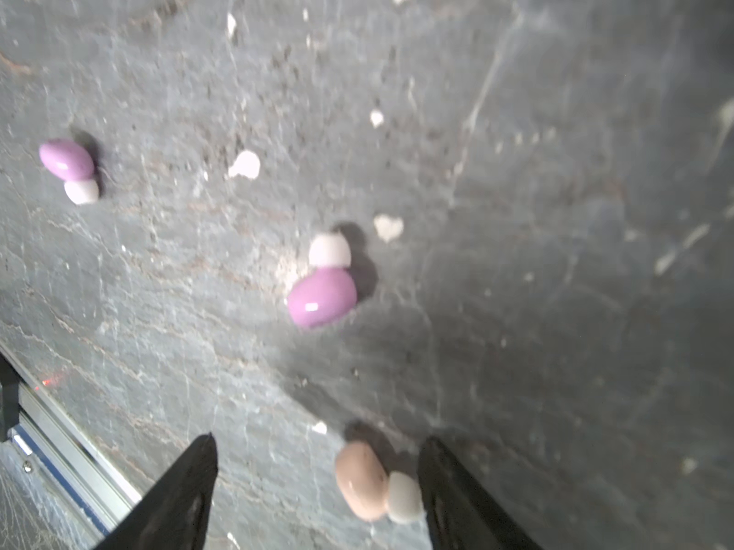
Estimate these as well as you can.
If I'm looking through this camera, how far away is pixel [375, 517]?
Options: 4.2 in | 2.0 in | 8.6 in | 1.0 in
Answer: 4.2 in
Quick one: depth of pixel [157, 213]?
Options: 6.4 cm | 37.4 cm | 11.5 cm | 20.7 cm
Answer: 11.5 cm
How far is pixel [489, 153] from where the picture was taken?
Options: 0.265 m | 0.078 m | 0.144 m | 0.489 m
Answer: 0.078 m
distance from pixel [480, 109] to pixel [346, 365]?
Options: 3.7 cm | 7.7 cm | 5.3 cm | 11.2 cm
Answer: 7.7 cm
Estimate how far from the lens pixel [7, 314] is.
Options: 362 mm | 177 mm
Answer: 177 mm
